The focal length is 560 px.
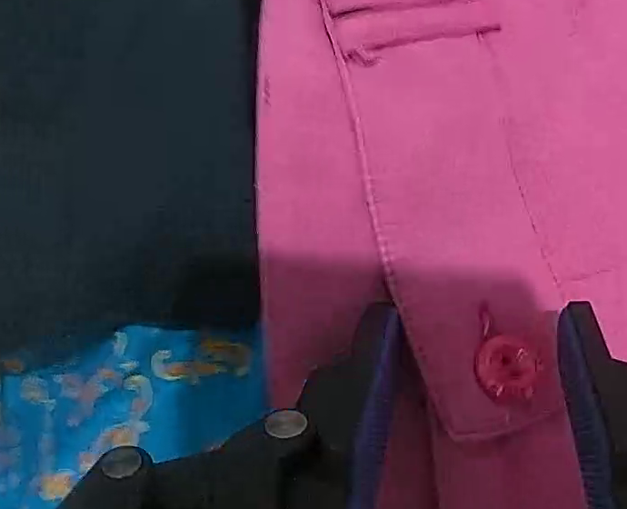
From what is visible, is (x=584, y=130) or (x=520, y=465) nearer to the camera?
(x=520, y=465)

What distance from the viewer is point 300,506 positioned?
73 millimetres

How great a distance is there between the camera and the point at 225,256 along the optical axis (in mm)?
133

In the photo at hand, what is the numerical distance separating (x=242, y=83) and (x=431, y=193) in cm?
5.3

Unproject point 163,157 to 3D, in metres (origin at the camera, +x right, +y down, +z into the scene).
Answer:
(-0.037, -0.022, 0.130)

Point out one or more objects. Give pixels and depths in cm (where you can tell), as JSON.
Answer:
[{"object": "dark navy garment", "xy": [51, 4]}, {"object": "red button", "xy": [502, 367], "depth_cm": 12.0}]

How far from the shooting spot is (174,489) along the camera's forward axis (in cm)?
7.8

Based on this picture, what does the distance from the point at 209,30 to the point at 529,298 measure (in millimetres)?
102

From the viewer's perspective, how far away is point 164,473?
0.265ft

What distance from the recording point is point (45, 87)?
5.42 inches

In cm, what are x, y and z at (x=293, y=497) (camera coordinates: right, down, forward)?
(-0.5, 3.4, 7.4)

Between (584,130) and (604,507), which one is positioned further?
(584,130)

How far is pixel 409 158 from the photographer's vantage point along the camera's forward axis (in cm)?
12.8

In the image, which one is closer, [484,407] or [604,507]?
[604,507]

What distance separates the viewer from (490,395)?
0.387 ft

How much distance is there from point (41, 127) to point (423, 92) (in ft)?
0.338

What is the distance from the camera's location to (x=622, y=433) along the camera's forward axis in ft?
0.237

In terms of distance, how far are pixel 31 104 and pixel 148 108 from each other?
0.040 meters
